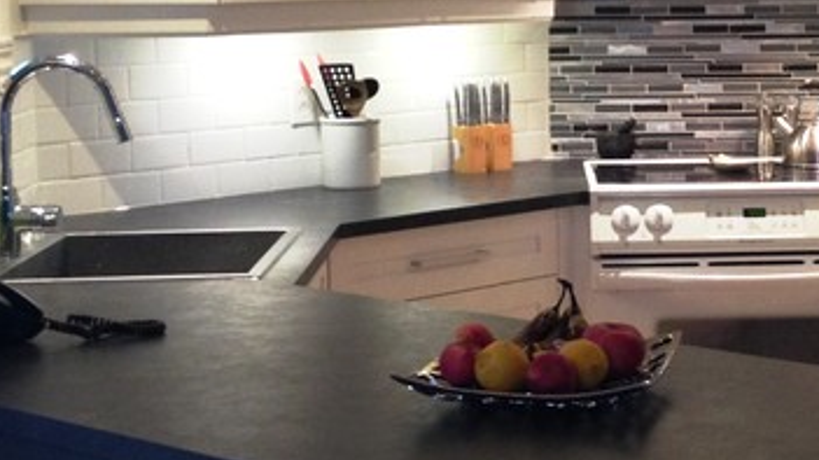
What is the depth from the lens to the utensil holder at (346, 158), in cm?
484.0
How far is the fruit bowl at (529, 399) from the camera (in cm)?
238.6
